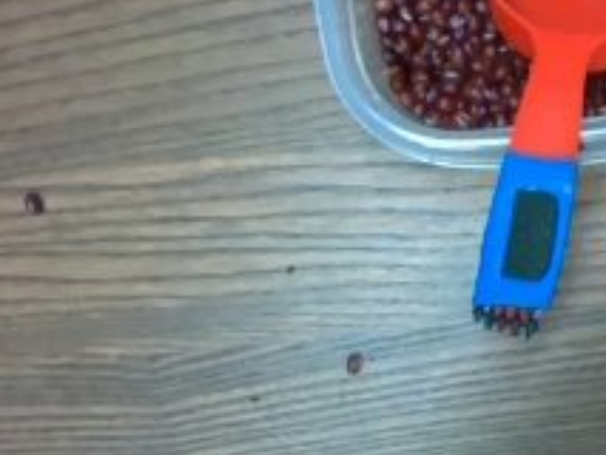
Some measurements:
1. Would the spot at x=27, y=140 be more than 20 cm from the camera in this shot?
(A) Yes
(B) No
(A)
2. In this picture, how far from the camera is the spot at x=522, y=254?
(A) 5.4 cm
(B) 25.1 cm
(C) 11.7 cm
(B)
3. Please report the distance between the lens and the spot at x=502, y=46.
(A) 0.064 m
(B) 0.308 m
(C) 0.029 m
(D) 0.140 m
(B)
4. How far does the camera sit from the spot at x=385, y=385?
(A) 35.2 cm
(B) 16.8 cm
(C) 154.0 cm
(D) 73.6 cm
(A)
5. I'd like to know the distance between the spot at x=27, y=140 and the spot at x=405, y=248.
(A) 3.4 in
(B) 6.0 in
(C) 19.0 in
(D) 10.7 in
(B)
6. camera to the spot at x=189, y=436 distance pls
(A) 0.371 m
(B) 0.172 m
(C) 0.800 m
(A)
